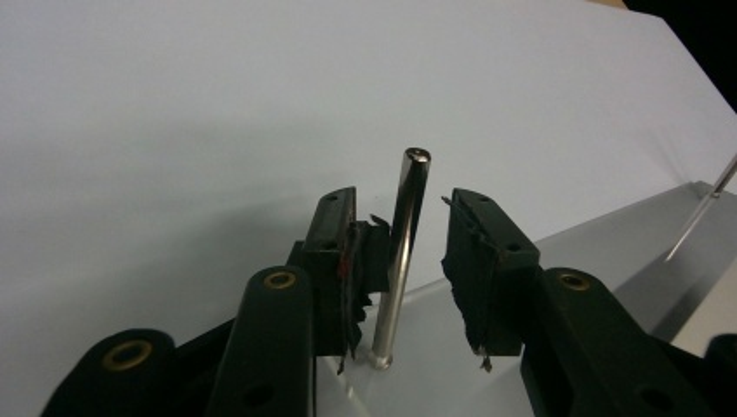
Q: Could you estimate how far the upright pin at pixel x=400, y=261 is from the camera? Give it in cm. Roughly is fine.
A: Around 9 cm.
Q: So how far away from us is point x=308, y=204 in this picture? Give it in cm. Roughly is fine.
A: I'd say 14 cm.
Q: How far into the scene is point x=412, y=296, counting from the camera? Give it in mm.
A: 129 mm from the camera.
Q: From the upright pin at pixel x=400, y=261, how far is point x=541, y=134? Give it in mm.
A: roughly 177 mm
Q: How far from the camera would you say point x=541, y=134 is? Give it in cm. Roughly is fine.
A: About 23 cm.
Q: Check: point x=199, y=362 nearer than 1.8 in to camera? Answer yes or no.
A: no
